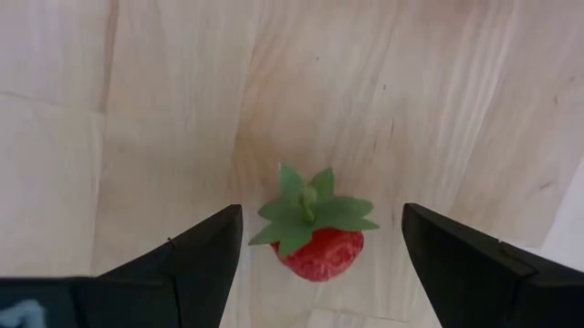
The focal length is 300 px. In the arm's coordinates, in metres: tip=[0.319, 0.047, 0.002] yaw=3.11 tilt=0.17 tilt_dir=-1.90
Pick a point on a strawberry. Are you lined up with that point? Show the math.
Strawberry: at (315, 239)
Spot straight below the gripper: (321, 216)
Offset right in the picture: about -0.004 m
Offset up in the picture: about -0.003 m
Picture right, in the arm's axes = (cos(yaw), sin(yaw)) = (cos(3.11), sin(3.11)) = (-1.000, 0.032)
Picture up, in the arm's axes = (-sin(yaw), cos(yaw)) = (-0.032, -1.000)
Move = offset right * picture right + offset up * picture up = -0.004 * (-1.000, 0.032) + (-0.003) * (-0.032, -1.000) = (0.004, 0.003) m
Target = tip + move = (0.319, 0.047) + (0.004, 0.003) = (0.323, 0.050) m
Length of the move = sqrt(0.004^2 + 0.003^2) = 0.005 m
Lined up (within 0.02 m)? 0.005 < 0.02, so yes
